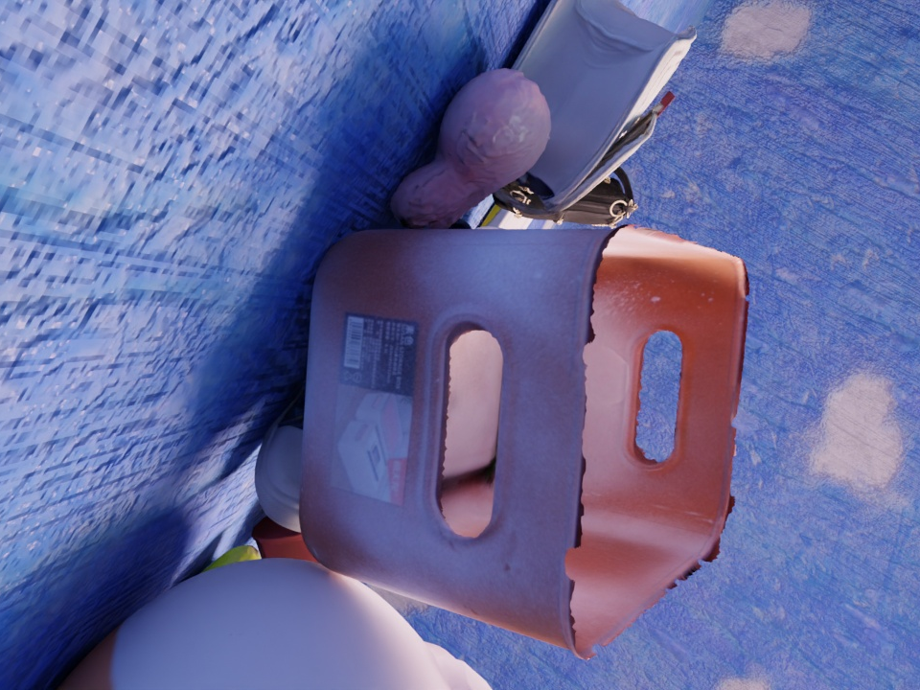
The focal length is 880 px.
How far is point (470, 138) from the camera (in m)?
0.455
